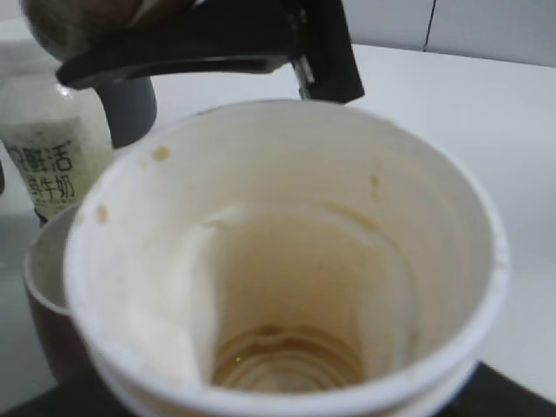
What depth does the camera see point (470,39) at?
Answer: 56.6 centimetres
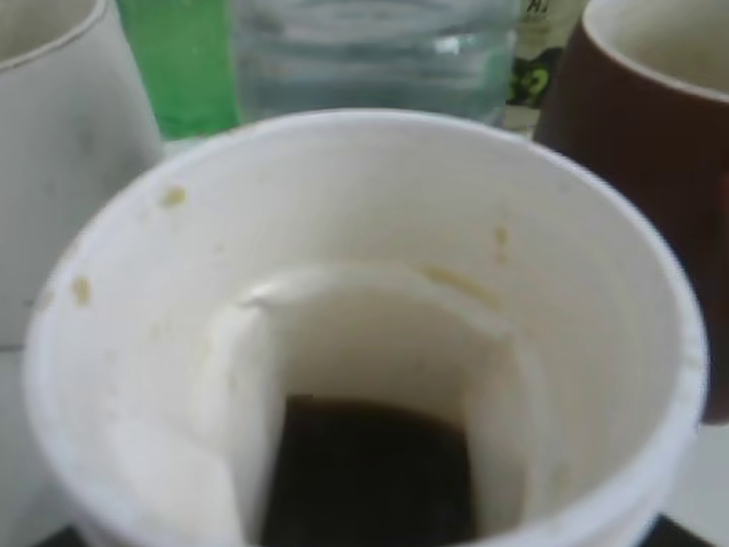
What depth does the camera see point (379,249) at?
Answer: 10.6 centimetres
